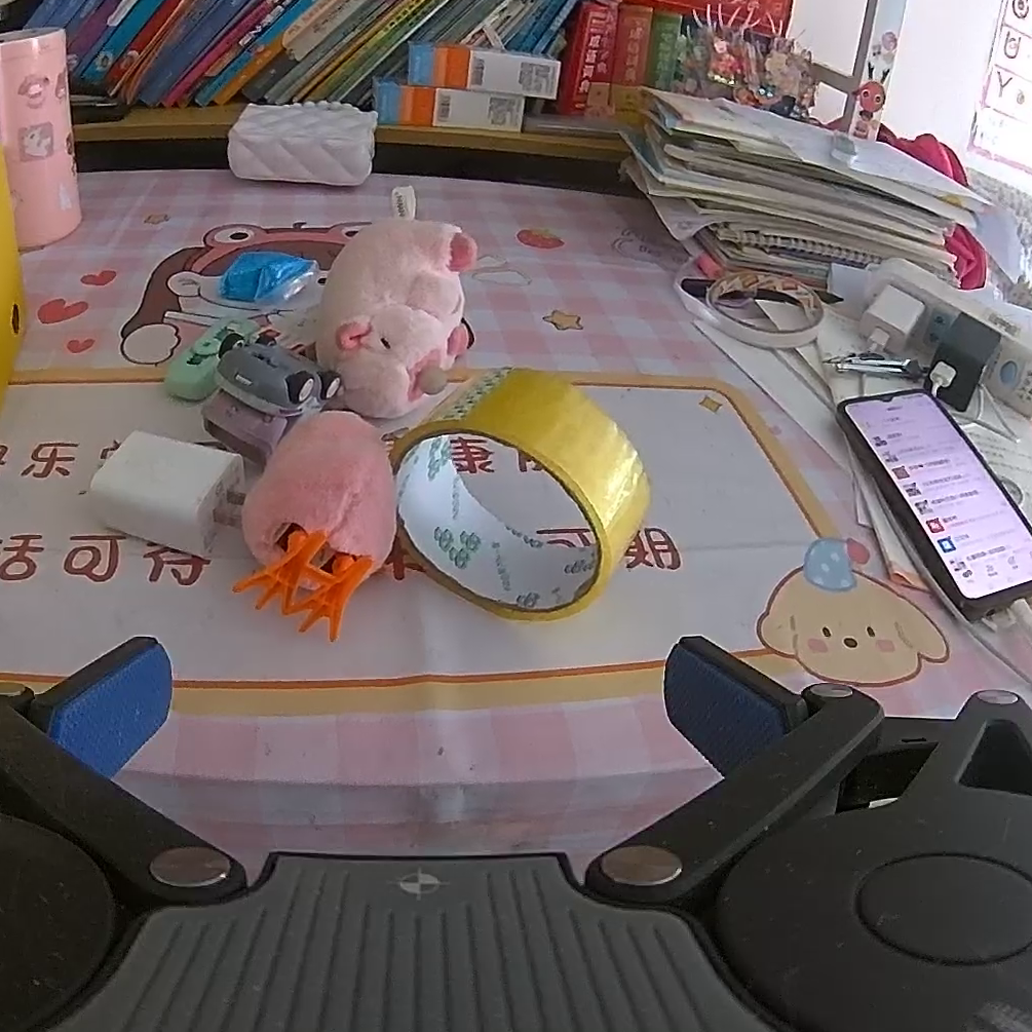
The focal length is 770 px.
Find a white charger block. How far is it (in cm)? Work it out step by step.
Position in the image: (160, 489)
Opposite edges: (149, 544), (183, 440)
Size in the image = √((183 - 149)² + (544 - 440)²) = 109 px
Real size ≈ 4.5 cm
Depth = focal length · real size / size in the image = 770 · 4.5 / 109 = 31.8 cm
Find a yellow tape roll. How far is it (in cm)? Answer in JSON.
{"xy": [525, 499], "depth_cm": 34.5}
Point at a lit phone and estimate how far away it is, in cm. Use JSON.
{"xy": [946, 499], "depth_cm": 34.3}
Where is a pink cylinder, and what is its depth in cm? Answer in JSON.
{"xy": [32, 140], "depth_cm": 47.0}
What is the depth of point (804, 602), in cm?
30.6
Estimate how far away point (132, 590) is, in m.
0.282
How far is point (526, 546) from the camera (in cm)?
31.6
